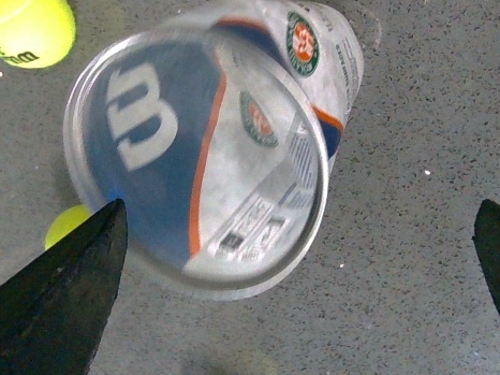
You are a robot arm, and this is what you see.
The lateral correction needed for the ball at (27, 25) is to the left.
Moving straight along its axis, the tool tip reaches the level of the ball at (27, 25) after 23 cm.
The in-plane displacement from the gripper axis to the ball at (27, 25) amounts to 18 cm left and 2 cm down.
